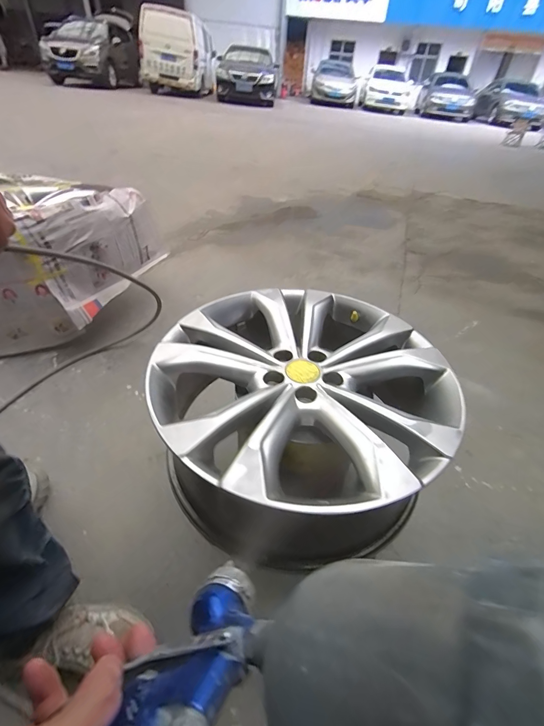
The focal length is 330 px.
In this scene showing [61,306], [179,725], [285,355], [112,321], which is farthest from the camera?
[112,321]

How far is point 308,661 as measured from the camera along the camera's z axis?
0.384 feet

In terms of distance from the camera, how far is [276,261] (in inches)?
73.15

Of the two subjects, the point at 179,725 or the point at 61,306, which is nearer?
the point at 179,725

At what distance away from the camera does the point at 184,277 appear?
1799mm

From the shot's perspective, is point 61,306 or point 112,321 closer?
point 61,306

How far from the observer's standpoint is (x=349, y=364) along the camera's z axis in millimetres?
615

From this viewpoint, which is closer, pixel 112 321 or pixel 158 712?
pixel 158 712

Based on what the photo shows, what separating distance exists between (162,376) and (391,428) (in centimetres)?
38.1

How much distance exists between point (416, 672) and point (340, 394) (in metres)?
0.463

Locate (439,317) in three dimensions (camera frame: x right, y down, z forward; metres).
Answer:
(0.793, -0.216, 1.581)

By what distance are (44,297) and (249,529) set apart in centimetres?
97.9

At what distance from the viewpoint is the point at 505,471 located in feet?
2.945

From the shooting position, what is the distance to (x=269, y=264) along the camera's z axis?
5.952 ft

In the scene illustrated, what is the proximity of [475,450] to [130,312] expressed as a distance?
1.287 metres

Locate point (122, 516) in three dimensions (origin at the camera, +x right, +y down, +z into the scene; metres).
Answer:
(-0.341, 0.350, 0.761)

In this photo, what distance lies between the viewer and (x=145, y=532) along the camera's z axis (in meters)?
0.741

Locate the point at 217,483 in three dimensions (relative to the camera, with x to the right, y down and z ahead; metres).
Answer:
(-0.068, 0.150, 0.416)

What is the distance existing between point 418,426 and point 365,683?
0.436 metres

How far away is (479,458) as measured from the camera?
92.0 centimetres

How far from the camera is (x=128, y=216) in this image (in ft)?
3.888

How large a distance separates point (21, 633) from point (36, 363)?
2.724ft

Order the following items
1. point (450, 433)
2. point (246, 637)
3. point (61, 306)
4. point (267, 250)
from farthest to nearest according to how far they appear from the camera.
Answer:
point (267, 250) > point (61, 306) > point (450, 433) > point (246, 637)
